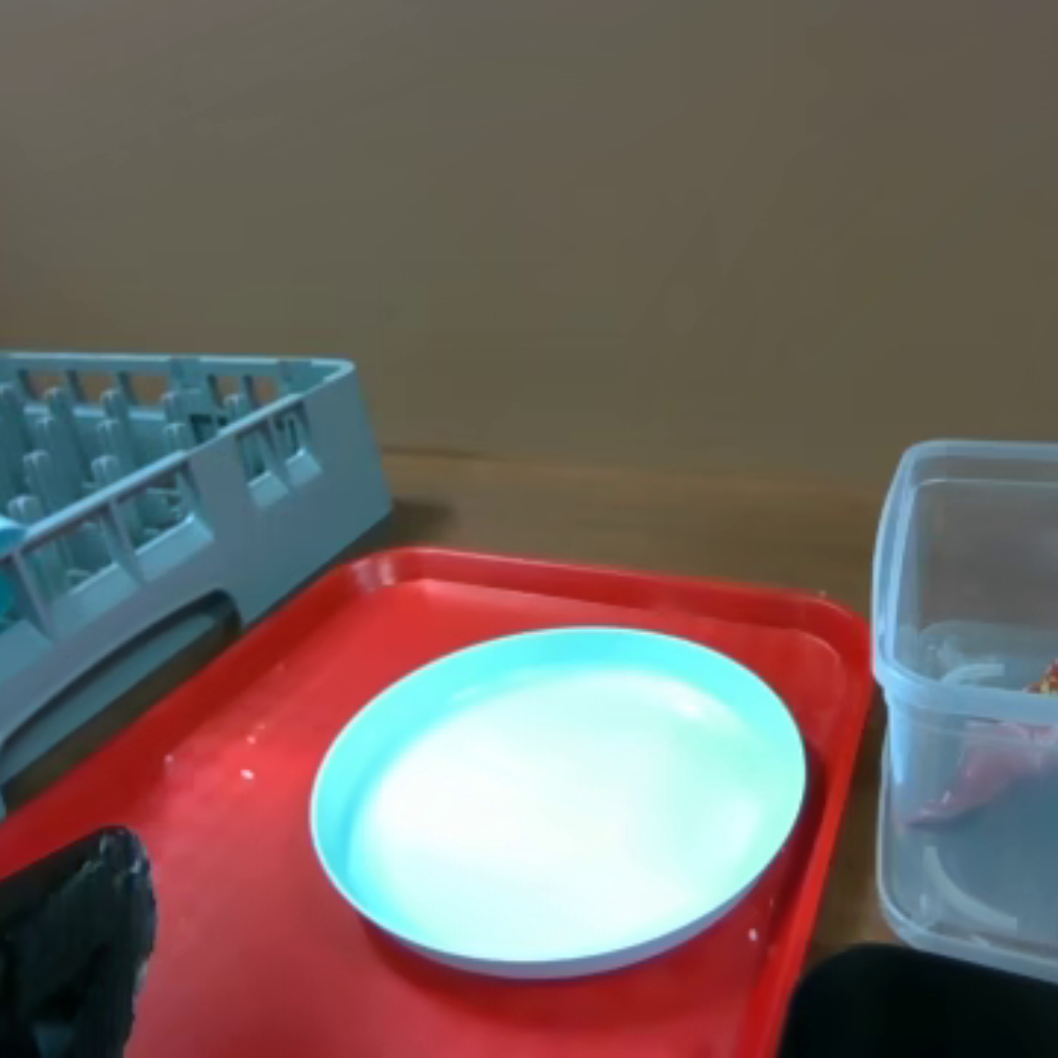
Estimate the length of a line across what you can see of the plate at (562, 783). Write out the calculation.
Real size ≈ 18.0 cm
Edges: (312, 803), (800, 803)
Apparent size = 800 - 312 = 488 px
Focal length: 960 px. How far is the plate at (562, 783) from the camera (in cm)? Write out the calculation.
Distance from the camera = focal length × real size / apparent size = 960 × 18.0 / 488 = 35.4 cm
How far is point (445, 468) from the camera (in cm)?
70.3
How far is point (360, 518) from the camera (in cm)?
61.5
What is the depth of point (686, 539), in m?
0.571
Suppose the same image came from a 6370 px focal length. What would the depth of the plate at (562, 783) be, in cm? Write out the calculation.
Distance from the camera = focal length × real size / apparent size = 6370 × 18.0 / 488 = 235.0 cm
